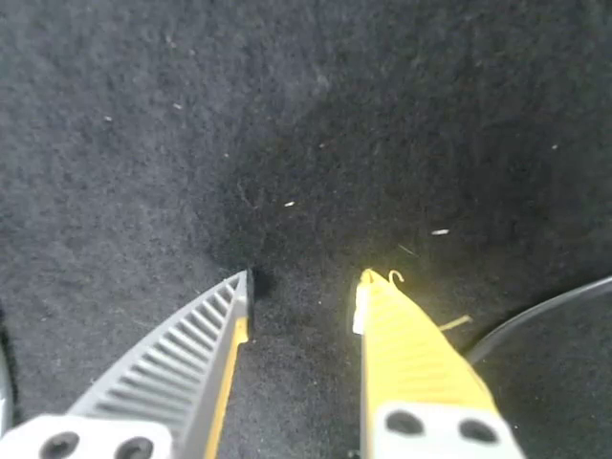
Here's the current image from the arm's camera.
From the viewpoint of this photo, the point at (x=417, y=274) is 11.8 centimetres away.
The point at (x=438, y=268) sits 11.7 centimetres from the camera.
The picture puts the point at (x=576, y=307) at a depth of 12.4 centimetres.
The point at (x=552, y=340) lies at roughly 12.9 centimetres from the camera.
